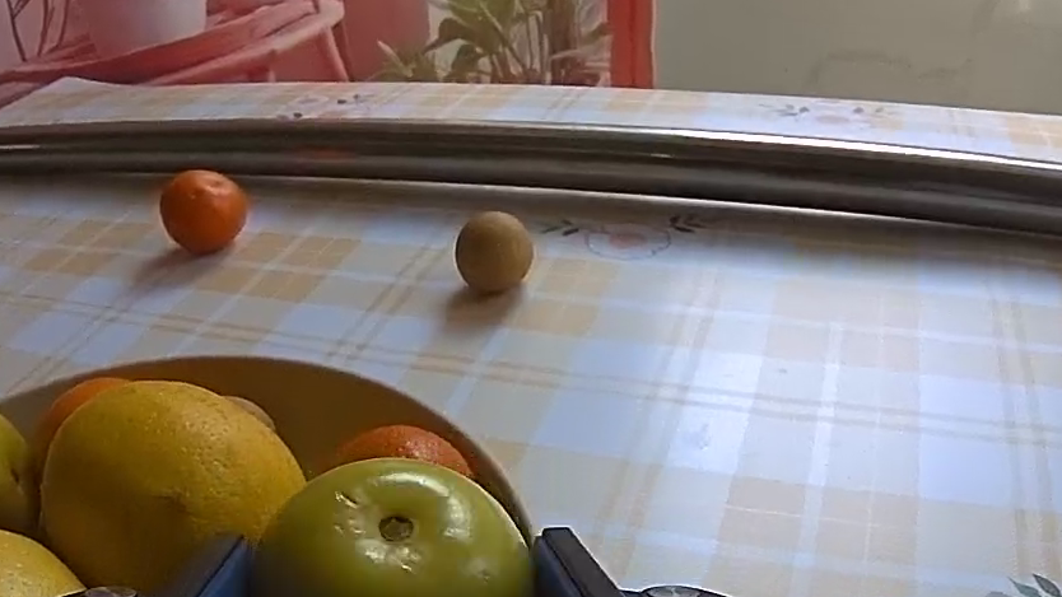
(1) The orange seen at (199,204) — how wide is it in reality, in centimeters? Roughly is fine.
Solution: 4 cm
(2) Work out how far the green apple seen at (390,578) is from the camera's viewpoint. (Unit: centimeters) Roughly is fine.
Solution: 12 cm
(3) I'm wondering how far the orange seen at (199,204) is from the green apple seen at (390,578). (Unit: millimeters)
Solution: 279 mm
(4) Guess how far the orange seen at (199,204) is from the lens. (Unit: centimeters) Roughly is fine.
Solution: 38 cm
